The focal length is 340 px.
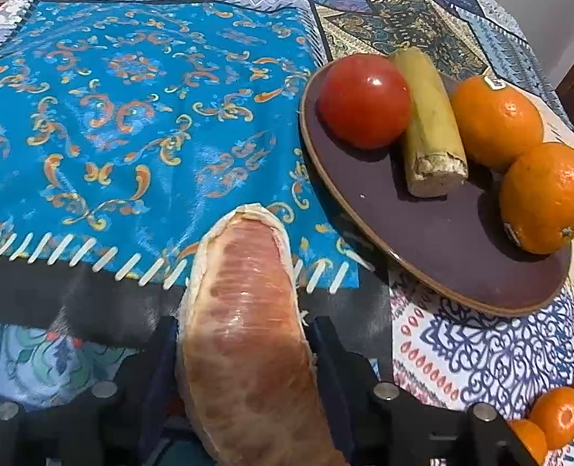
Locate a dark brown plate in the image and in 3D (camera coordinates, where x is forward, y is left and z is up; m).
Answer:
(441, 241), at (0.159, -0.078, -0.004)

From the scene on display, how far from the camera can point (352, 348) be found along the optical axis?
0.128 metres

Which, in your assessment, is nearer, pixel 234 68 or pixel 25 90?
pixel 25 90

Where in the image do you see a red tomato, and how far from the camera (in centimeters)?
(364, 101), 15.1 centimeters

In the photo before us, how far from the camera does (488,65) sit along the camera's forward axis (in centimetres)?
32.7

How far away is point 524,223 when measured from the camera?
0.144m

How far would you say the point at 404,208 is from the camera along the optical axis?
16.4 centimetres

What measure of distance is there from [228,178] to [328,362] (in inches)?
3.62

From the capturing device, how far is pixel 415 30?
0.928ft

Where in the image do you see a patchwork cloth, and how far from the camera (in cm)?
(113, 130), 14.4 cm

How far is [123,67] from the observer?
163 mm

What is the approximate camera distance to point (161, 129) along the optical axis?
152mm

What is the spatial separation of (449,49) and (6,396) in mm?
440

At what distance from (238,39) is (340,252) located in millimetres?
174

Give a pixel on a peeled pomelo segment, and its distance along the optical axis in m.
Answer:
[246, 358], 0.097 m

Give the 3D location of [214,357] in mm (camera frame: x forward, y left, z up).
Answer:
(95, 21, -37)

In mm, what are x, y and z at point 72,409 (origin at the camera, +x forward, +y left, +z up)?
(62, 51, -43)

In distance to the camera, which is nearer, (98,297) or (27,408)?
(27,408)

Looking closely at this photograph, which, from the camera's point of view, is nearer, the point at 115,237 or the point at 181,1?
the point at 115,237

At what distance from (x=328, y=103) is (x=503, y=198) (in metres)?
0.106

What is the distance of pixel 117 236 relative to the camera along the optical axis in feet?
0.418
